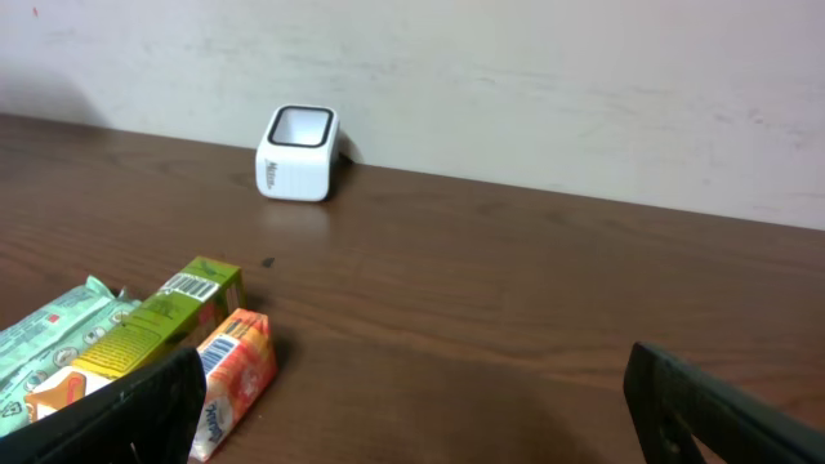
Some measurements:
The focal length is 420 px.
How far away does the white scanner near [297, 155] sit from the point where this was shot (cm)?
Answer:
48.4 cm
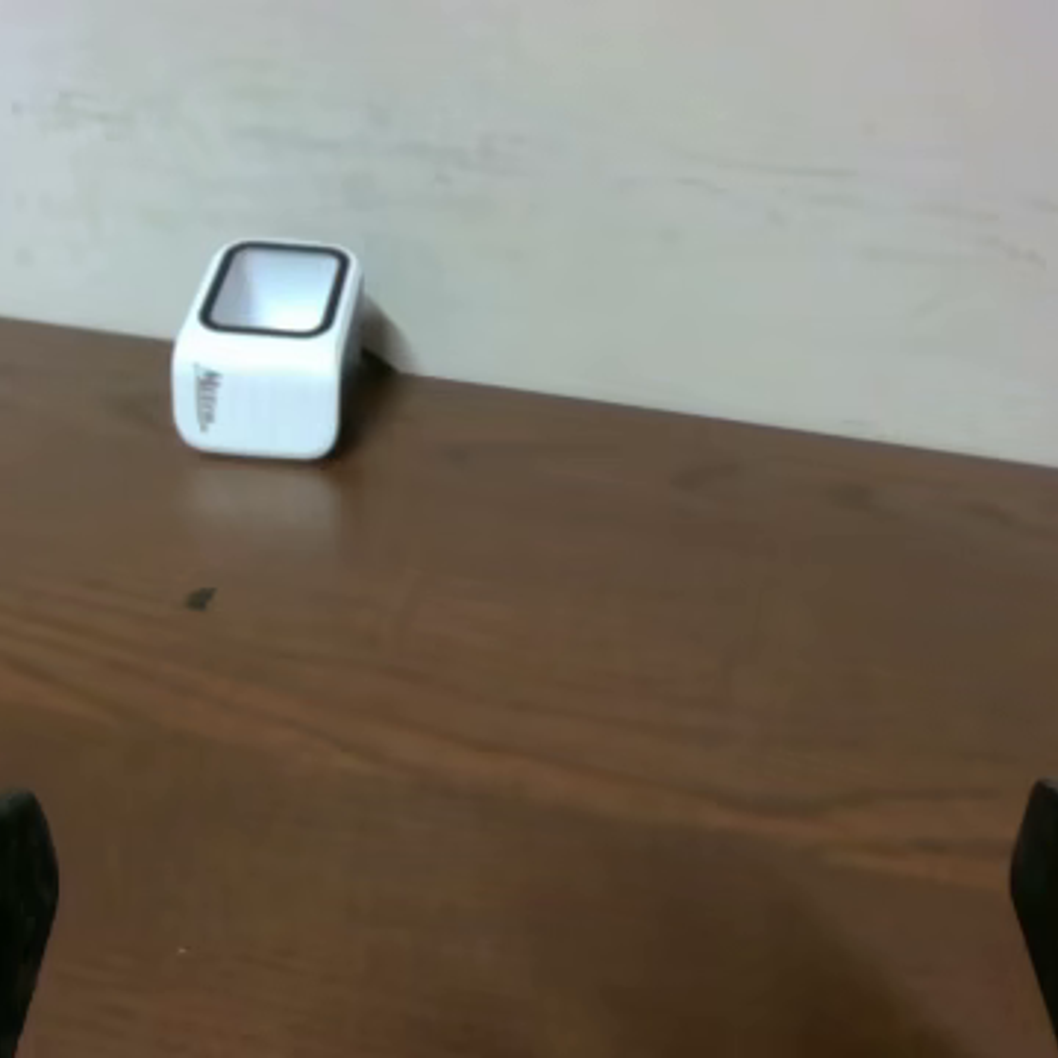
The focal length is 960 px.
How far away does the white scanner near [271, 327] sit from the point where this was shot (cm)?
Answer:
49.9 cm
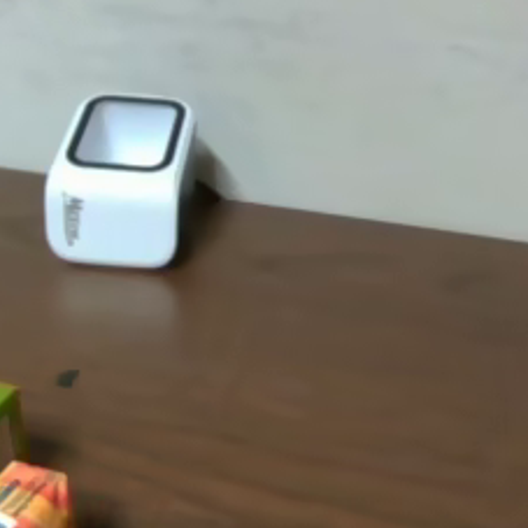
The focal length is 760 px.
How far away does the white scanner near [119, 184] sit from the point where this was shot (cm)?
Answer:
48.4 cm
